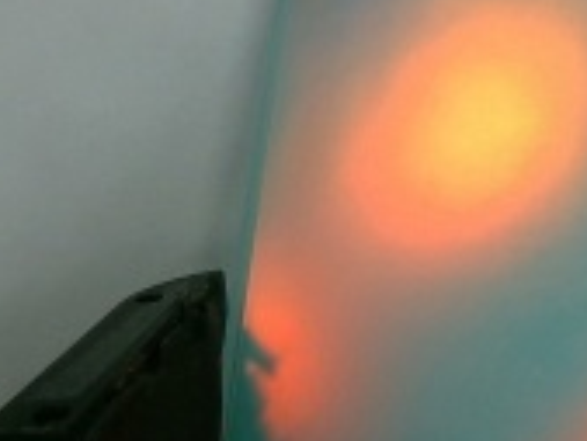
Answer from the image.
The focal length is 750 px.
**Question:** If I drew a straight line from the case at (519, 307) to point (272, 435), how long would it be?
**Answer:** Around 3.1 cm

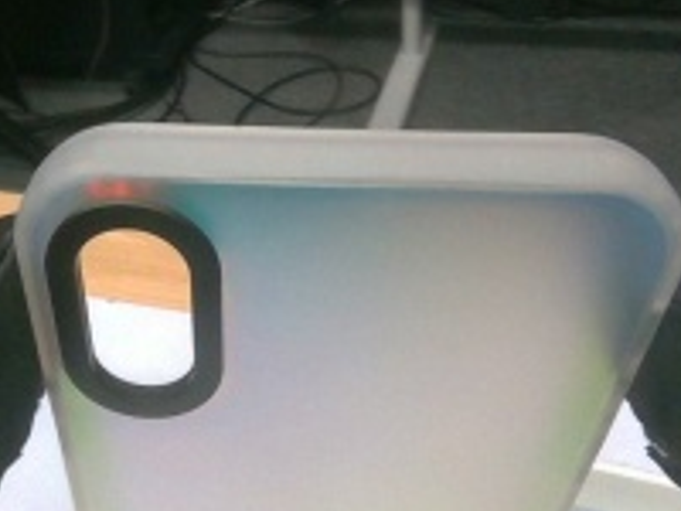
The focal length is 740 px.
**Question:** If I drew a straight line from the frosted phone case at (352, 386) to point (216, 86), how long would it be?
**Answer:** Around 170.1 cm

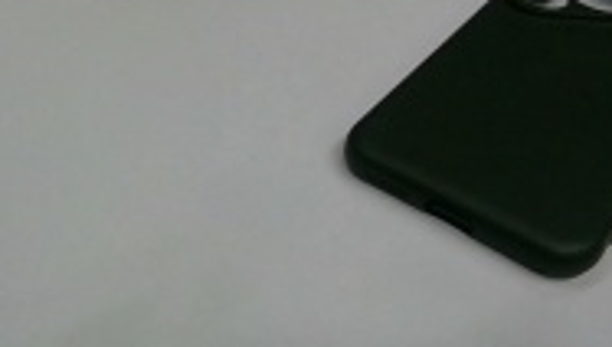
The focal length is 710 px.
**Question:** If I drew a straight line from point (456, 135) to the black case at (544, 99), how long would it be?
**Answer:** Around 3.6 cm

